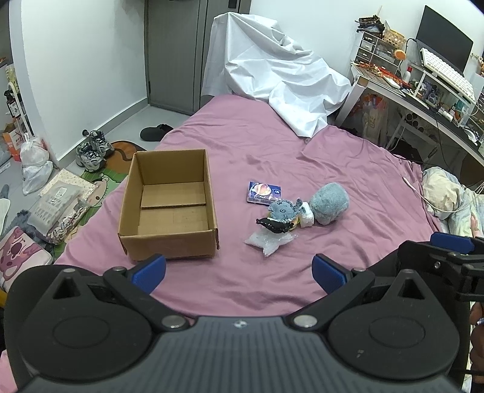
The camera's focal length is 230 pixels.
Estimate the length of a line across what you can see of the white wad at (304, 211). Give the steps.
Physical size: about 4.9 cm
Opposite edges: (303, 201), (307, 226)
Apparent size = sqrt((307 - 303)^2 + (226 - 201)^2) = 25 px
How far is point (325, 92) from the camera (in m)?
0.766
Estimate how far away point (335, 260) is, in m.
0.377
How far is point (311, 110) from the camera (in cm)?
79.5
